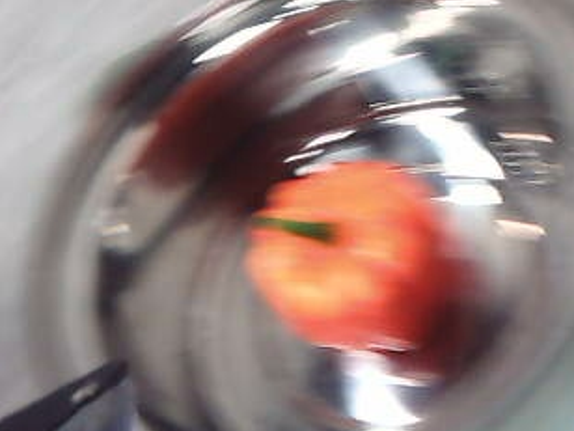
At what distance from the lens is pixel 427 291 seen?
31.6 cm

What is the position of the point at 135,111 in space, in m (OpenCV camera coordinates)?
(-0.064, -0.045, 0.374)

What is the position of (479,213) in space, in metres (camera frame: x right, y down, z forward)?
(0.094, -0.001, 0.401)

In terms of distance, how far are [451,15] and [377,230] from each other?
97 millimetres

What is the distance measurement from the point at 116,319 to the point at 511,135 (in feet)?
0.599

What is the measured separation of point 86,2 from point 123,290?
1.340 ft

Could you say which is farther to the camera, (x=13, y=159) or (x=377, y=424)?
(x=13, y=159)

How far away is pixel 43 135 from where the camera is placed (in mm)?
640

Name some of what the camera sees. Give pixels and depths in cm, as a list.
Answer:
- small orange-red pumpkin (351, 250): 31.5 cm

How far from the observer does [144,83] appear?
1.242 ft

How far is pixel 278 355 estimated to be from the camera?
369 mm

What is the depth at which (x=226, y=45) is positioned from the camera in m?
0.380

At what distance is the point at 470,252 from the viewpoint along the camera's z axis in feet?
1.257

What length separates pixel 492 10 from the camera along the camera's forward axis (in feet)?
1.058

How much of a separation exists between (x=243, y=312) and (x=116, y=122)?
0.325ft

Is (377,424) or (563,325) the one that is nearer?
(563,325)

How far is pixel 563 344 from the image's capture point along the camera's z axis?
23.0 centimetres

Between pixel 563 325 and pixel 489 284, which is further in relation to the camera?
pixel 489 284
